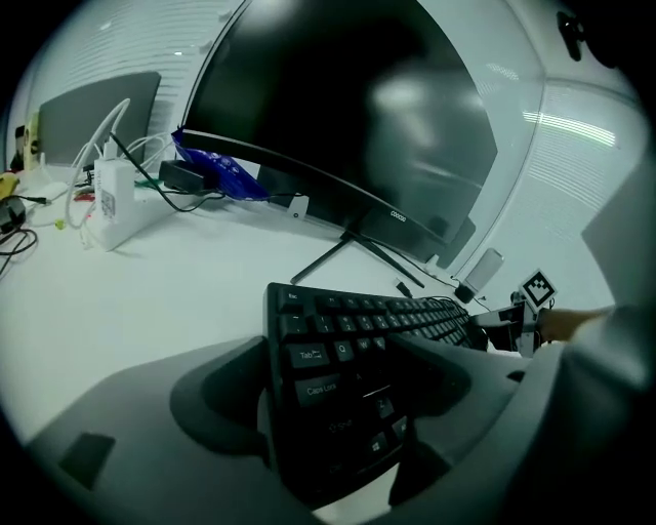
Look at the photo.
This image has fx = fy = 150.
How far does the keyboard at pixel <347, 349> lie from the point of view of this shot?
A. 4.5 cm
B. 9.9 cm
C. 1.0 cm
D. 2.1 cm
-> B
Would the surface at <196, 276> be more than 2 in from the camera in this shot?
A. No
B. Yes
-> B
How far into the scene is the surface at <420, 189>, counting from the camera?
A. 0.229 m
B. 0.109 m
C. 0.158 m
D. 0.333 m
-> A
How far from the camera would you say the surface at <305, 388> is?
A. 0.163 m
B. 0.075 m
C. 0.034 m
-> B
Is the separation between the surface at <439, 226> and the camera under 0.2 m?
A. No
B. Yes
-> A
